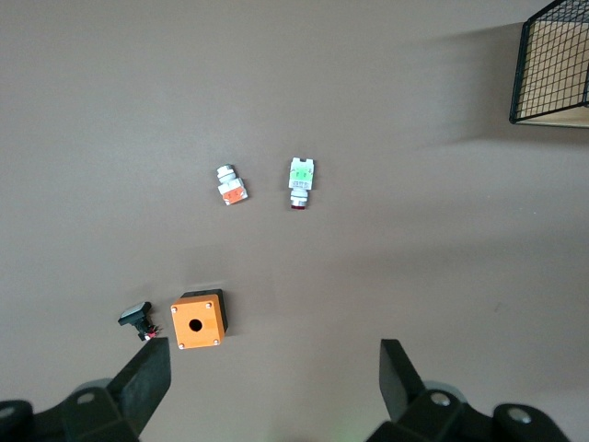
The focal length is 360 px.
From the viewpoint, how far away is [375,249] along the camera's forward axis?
62.3 centimetres

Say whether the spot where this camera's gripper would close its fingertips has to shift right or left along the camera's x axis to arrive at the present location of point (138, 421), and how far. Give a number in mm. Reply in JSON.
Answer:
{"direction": "left", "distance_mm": 45}

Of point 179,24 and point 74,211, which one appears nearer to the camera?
point 179,24

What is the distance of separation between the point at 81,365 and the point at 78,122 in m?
0.443

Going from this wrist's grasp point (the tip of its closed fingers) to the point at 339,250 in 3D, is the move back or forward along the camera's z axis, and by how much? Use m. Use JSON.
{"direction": "forward", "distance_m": 0.460}

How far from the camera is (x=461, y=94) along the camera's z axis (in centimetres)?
58.3

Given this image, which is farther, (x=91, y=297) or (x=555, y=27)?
(x=91, y=297)

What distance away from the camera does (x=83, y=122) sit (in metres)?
0.598

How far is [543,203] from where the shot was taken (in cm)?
60.6

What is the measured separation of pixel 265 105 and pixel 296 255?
10.21 inches

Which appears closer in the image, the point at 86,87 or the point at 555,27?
the point at 555,27

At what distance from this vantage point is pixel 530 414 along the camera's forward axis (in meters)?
0.094

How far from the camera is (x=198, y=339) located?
589 mm

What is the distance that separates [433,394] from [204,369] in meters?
0.632

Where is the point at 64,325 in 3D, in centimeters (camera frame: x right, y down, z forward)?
(-42.9, 18.5, 65.2)

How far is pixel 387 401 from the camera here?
0.136 meters

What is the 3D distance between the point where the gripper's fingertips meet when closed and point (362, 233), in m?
0.473

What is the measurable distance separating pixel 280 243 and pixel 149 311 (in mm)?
271

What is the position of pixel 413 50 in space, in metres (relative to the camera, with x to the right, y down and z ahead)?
(0.189, -0.283, 0.574)

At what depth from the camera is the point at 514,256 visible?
62.1cm

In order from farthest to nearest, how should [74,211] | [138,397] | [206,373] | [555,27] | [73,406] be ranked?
1. [206,373]
2. [74,211]
3. [555,27]
4. [138,397]
5. [73,406]

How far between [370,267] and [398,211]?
0.357 ft

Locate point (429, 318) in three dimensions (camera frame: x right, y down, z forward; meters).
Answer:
(0.237, 0.168, 0.639)

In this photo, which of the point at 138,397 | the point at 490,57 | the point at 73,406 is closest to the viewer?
the point at 73,406

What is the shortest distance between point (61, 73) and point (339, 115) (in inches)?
18.39

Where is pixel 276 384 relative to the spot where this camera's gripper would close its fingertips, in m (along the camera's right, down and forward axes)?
(-0.029, 0.235, 0.499)

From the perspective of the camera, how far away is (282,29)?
57.2 centimetres
